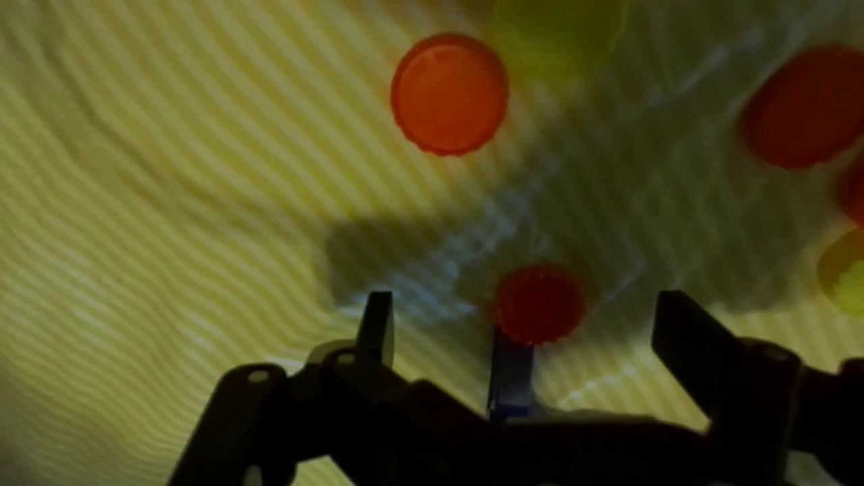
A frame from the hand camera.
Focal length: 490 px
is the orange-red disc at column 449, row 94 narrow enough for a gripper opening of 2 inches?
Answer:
yes
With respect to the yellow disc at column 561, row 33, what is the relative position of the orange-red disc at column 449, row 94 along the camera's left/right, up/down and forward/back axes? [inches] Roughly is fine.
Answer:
left: 1 inch; down: 0 inches; forward: 0 inches
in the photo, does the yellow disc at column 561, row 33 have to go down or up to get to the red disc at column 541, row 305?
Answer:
down
